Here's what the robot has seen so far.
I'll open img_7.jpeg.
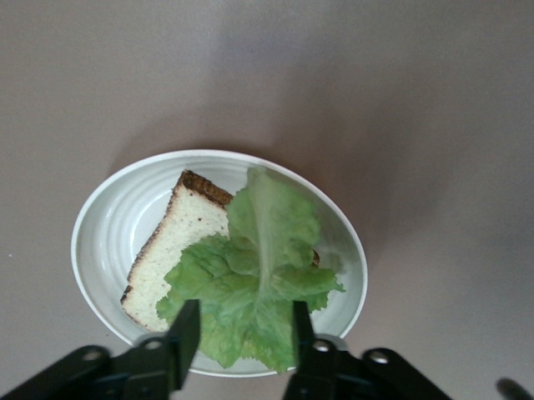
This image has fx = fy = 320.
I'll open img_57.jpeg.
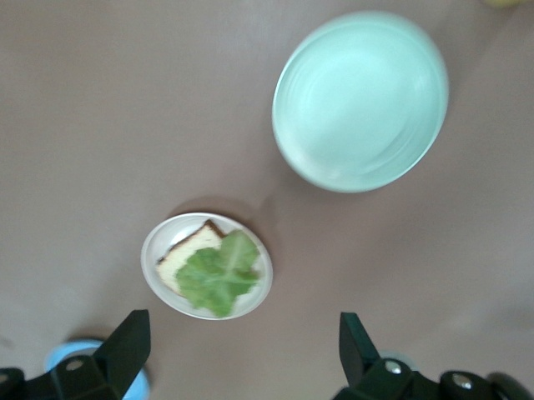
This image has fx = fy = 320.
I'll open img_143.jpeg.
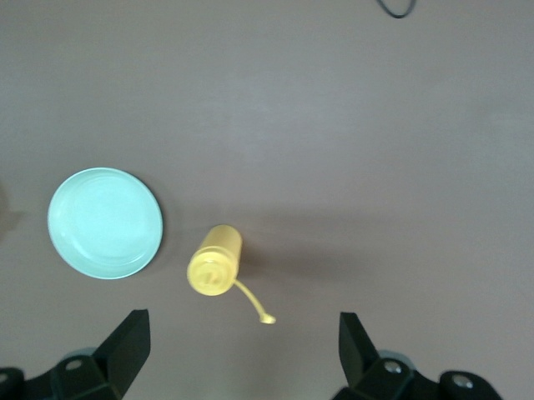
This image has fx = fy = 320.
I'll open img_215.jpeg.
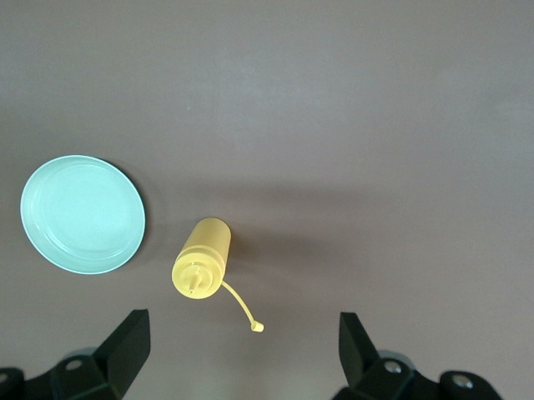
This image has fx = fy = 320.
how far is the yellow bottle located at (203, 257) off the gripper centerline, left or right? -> 6.5 cm to the left.
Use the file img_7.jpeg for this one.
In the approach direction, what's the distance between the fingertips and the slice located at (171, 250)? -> 5.7 cm.
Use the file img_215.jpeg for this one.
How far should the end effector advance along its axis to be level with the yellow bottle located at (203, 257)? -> 21.7 cm.
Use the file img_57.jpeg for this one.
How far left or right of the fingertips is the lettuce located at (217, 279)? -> 6.7 cm to the left.
